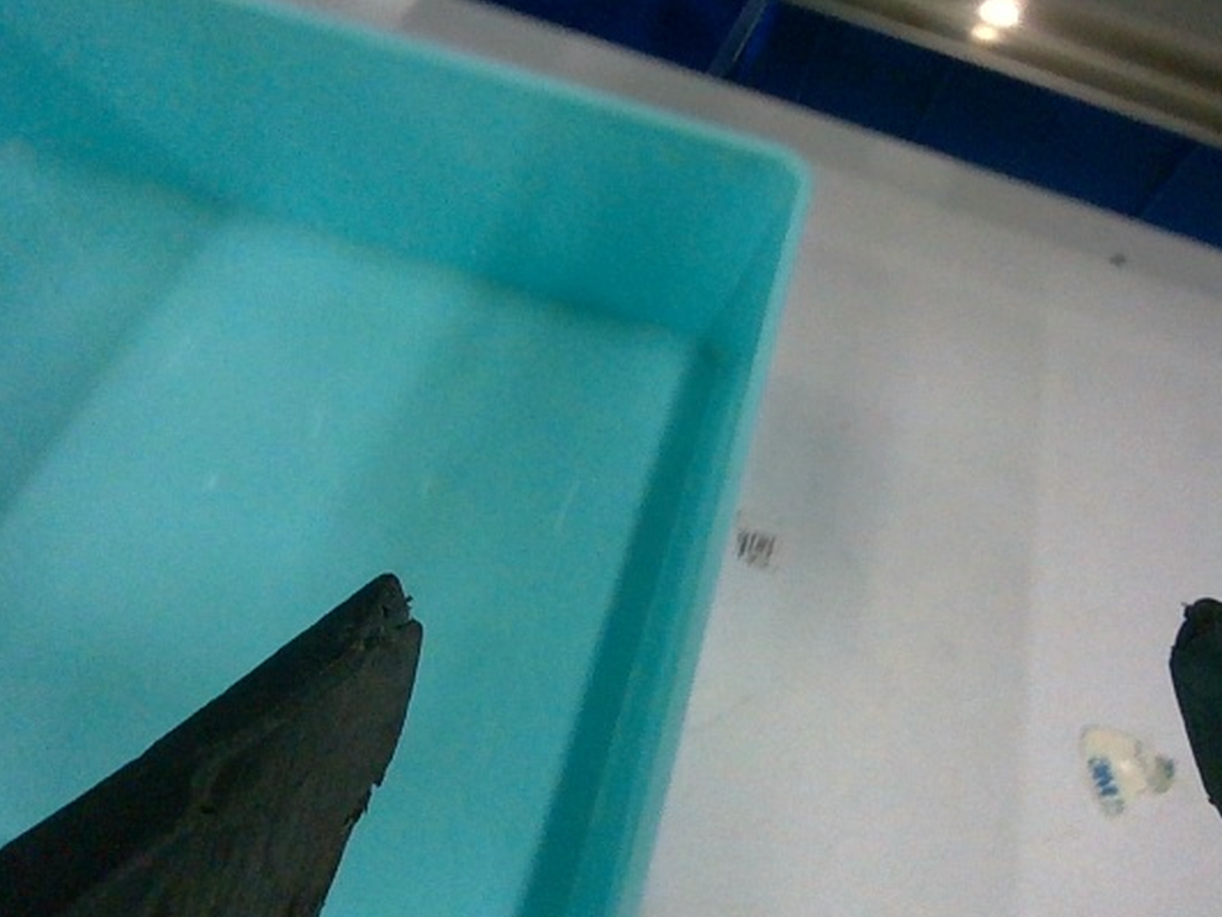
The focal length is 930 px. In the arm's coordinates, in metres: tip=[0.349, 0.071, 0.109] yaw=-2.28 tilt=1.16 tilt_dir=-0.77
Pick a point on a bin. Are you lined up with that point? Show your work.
Bin: pixel (306, 405)
Where the gripper would land if lowered straight down: (635, 896)
Gap right in the image ≈ -0.129 m
Gap up in the image ≈ 0.149 m
Image right, in the arm's axes = (cos(yaw), sin(yaw)) = (cos(-2.28), sin(-2.28)) = (-0.651, -0.759)
Image up, in the arm's axes = (-sin(yaw), cos(yaw)) = (0.759, -0.651)
Move = gap right × image right + gap up × image up = -0.129 × (-0.651, -0.759) + 0.149 × (0.759, -0.651) = (0.197, 0.001) m
Goal = tip + move = (0.349, 0.071) + (0.197, 0.001) = (0.546, 0.072) m
Distance to move = √(0.197² + 0.001²) = 0.197 m
Lined up (within 0.02 m)? 0.197 ≥ 0.02, so no
